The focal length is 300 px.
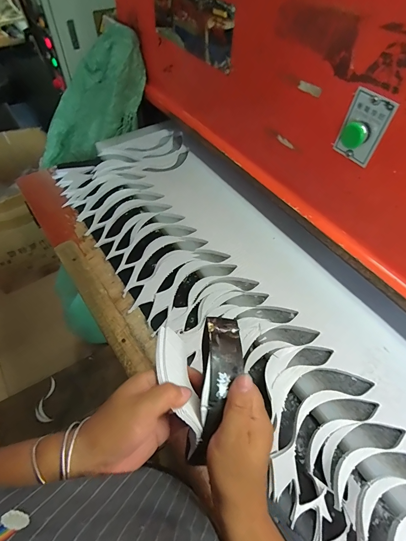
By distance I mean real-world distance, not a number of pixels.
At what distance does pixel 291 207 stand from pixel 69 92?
2.719 ft

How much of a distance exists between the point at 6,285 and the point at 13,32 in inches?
46.40

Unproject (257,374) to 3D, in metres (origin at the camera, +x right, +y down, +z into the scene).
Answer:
(0.092, 0.176, 0.507)

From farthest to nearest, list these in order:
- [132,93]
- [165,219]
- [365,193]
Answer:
[132,93]
[165,219]
[365,193]

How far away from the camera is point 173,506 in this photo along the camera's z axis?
27.4cm

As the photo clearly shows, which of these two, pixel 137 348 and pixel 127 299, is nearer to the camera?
pixel 137 348

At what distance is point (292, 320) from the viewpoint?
520 millimetres

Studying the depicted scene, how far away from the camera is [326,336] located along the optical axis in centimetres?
50.5

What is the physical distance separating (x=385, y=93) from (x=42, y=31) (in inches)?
47.52

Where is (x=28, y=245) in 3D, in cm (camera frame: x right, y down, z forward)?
(-87.9, -12.8, 151.1)

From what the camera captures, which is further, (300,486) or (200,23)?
(200,23)

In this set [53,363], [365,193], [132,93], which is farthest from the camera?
[53,363]

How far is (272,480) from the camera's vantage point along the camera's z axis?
39.7 cm

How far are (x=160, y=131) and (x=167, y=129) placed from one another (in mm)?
21

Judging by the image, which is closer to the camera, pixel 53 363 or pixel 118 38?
pixel 118 38

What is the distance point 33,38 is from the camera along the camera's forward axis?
120.6 cm

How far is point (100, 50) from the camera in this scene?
2.491 feet

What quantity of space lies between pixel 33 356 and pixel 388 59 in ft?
6.057

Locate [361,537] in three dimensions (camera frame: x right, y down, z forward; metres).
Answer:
(0.186, 0.314, 0.352)

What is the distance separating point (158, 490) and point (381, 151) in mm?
489

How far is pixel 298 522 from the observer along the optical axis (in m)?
0.381

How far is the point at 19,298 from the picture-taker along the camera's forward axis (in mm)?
1681

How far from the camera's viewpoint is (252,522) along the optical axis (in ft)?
0.828
